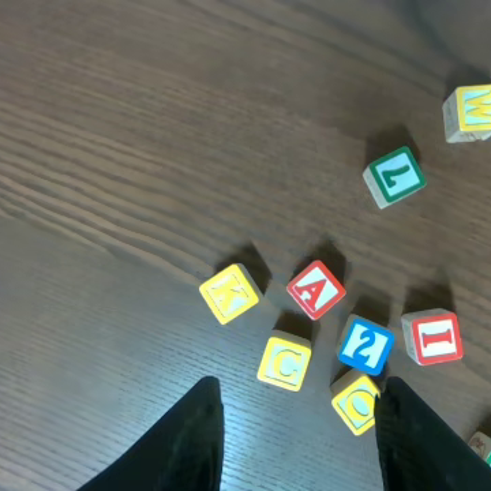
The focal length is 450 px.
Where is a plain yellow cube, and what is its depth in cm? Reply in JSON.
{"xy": [355, 390], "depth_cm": 29.0}
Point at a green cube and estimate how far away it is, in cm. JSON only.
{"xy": [394, 179], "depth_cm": 29.4}
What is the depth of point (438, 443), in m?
0.066
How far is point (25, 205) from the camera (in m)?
0.328
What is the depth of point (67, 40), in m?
0.332
